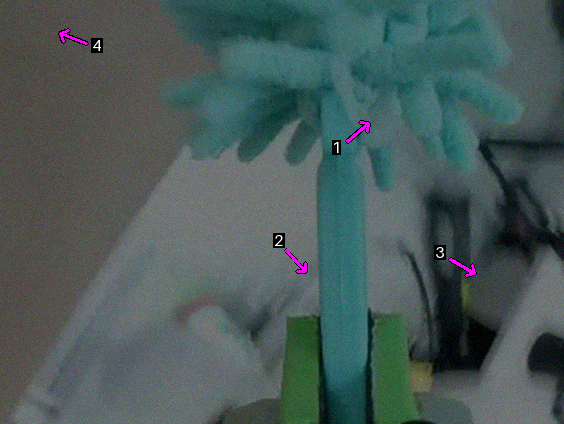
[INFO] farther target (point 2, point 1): point 2
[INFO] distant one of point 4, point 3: point 3
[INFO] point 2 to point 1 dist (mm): 599
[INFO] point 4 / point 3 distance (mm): 647
